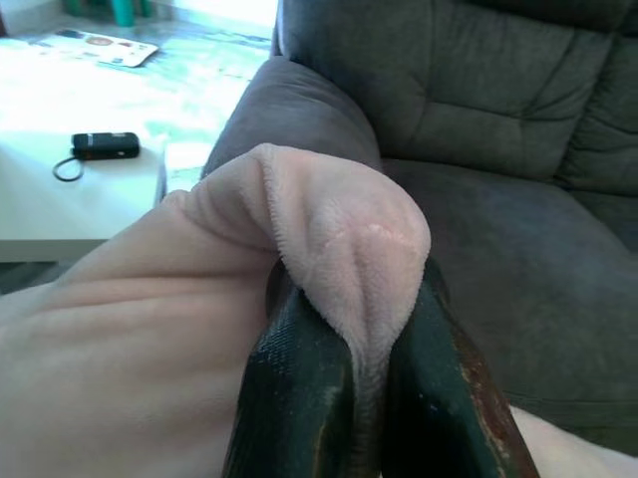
Is the surface at (211, 217) less than 20 centimetres from the camera? True or false?
=> True.
Which of the surface at (186, 340) and the surface at (522, 159) is the camera farther from? Tell me briefly.
=> That would be the surface at (522, 159).
Which one is deeper in the image, the surface at (615, 339) or the surface at (65, 462)? Tell me briefly.
=> That would be the surface at (615, 339).
I want the depth gap: how far behind the surface at (240, 207) is the surface at (585, 39) (centimetres)? Round it. Tell me briefly.
=> Approximately 75 centimetres.
